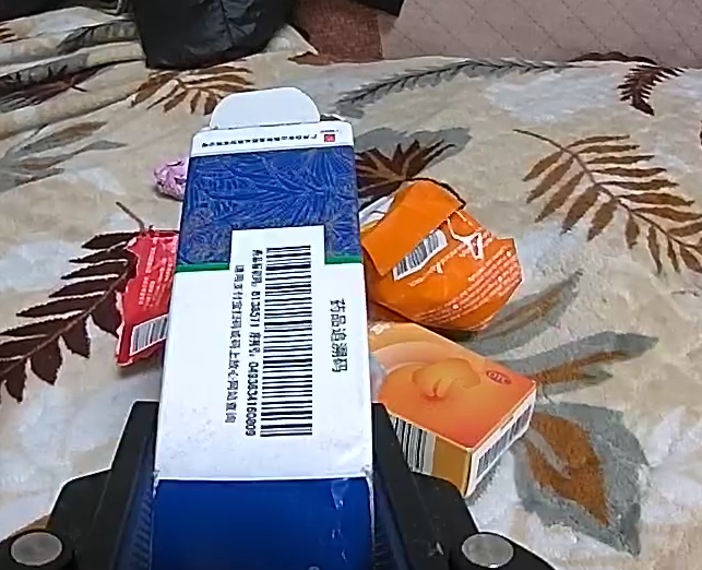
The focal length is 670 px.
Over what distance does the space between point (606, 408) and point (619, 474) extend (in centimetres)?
3.2

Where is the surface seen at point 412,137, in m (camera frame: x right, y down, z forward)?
(0.042, -0.097, 0.434)

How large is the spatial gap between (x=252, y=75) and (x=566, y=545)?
459 mm

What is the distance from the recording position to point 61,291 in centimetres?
32.2

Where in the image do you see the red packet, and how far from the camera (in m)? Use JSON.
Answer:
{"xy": [145, 308], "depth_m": 0.288}

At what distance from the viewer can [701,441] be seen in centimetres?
23.8

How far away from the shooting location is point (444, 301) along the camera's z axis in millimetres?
264

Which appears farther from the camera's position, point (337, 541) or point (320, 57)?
point (320, 57)

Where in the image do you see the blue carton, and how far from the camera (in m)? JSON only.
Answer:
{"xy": [260, 423], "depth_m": 0.102}

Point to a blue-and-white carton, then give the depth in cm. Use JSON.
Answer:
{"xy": [262, 368], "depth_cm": 10.8}

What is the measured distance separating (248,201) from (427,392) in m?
0.131

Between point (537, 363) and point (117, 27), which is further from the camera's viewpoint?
point (117, 27)

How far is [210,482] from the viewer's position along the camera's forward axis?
0.097 m

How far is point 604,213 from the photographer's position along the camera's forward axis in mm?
354

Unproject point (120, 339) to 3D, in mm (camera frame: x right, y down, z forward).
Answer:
(-100, 24, 281)

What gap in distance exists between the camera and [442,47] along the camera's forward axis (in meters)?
0.608

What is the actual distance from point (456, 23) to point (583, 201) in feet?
1.000

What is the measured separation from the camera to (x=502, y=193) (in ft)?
1.262

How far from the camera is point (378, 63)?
57.5 cm

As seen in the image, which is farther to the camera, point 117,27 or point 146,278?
point 117,27
